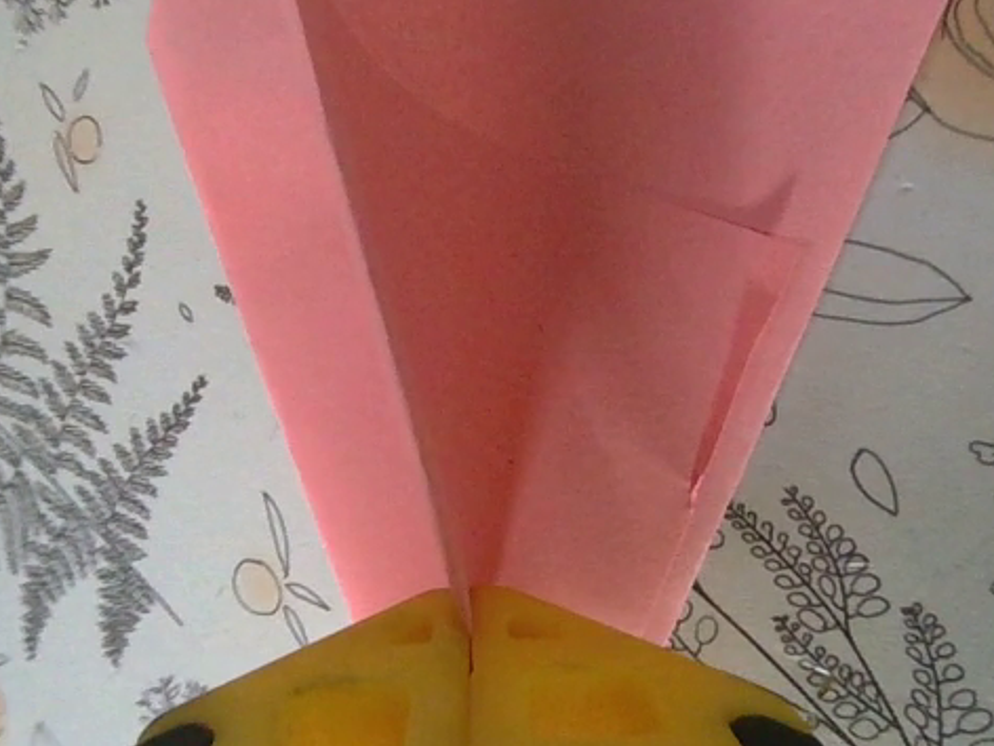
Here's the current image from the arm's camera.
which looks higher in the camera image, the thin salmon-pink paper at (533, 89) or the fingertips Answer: The thin salmon-pink paper at (533, 89).
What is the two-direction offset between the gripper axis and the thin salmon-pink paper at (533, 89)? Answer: 0.8 cm to the right, 5.5 cm up.
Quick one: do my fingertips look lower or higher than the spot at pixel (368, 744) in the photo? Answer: Higher.
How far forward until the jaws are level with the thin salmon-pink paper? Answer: Approx. 3.0 cm.
